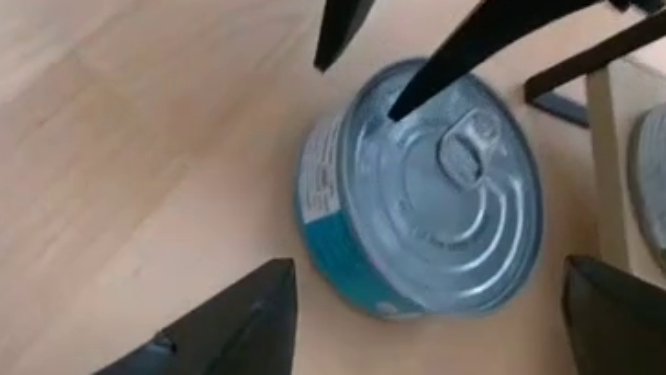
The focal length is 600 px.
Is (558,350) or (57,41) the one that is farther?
(558,350)

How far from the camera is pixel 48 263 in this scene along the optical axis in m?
0.15

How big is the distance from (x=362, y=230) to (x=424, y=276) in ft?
0.08

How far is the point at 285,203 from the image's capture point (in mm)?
195

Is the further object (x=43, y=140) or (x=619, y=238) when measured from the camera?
(x=619, y=238)

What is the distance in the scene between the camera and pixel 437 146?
193 millimetres

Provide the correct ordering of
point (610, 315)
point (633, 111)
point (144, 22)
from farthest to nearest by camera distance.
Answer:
point (633, 111)
point (144, 22)
point (610, 315)

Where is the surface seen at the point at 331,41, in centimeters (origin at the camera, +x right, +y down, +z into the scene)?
(0.0, -4.2, 17.2)

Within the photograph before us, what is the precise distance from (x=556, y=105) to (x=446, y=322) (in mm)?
127

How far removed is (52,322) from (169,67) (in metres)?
0.08

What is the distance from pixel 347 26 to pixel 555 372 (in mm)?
167

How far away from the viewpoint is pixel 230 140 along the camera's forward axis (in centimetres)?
19.0

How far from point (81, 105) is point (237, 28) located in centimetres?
5.8

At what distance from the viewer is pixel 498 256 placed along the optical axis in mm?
193

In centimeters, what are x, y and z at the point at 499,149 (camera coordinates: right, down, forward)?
(5.9, -1.3, 20.6)

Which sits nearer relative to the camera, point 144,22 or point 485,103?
point 144,22

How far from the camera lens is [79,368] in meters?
0.15

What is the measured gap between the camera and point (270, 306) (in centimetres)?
8.7

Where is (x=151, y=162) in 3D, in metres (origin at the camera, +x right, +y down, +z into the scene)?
(-0.052, -0.007, 0.175)

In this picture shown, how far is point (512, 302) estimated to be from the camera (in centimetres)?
23.9

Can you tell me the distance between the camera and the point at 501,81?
0.27 metres

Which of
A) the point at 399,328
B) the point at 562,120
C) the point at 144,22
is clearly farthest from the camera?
the point at 562,120

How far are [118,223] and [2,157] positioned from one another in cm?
3.3
